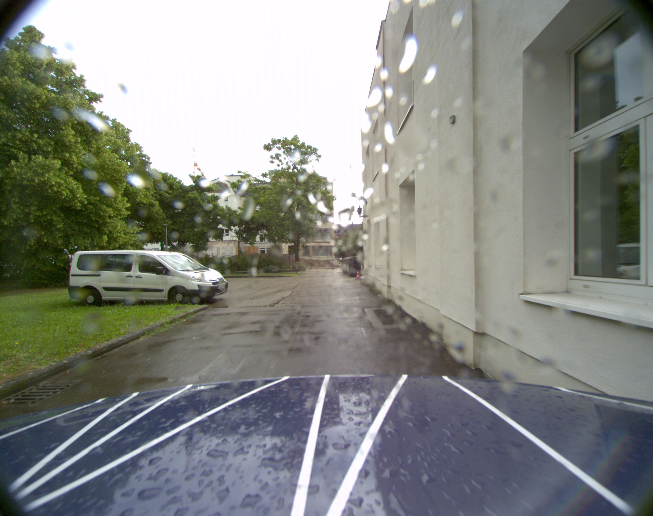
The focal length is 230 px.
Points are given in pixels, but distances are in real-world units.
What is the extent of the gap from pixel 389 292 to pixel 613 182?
18.1 feet

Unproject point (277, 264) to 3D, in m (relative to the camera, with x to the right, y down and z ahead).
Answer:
(-5.23, 0.43, 23.98)

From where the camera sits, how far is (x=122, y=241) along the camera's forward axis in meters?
13.4

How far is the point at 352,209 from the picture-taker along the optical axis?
12285mm

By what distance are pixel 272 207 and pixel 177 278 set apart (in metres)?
20.8

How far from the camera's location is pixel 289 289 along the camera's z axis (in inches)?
456

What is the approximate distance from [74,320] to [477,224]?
892 centimetres

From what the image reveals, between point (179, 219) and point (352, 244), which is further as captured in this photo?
point (352, 244)

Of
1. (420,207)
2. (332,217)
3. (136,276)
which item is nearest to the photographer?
(420,207)

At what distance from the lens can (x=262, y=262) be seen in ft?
77.0

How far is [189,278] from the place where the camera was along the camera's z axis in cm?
743

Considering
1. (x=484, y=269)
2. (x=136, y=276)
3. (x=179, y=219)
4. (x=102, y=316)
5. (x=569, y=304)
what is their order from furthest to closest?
1. (x=179, y=219)
2. (x=136, y=276)
3. (x=102, y=316)
4. (x=484, y=269)
5. (x=569, y=304)

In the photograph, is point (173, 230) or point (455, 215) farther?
point (173, 230)

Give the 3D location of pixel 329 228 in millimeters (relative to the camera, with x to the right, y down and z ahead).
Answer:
(362, -7898, 56297)

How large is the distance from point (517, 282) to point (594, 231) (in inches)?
32.6

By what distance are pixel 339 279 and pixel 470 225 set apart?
43.5ft

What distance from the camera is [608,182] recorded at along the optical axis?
2.10 m

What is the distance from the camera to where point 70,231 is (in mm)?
12138

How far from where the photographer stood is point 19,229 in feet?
34.6

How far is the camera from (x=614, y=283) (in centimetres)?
210

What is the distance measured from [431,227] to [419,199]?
2.76 ft

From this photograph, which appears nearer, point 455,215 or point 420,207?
point 455,215

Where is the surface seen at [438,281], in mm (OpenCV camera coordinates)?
(1881, 346, 3895)
